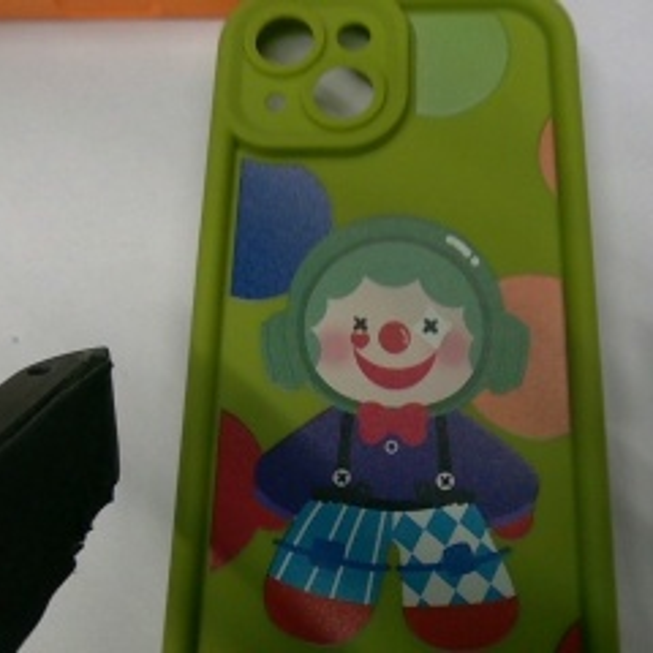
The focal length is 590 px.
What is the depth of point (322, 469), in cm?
10.4
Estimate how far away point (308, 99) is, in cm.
11.8
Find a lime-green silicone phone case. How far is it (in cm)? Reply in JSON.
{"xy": [395, 488], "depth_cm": 10.2}
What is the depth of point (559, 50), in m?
0.117
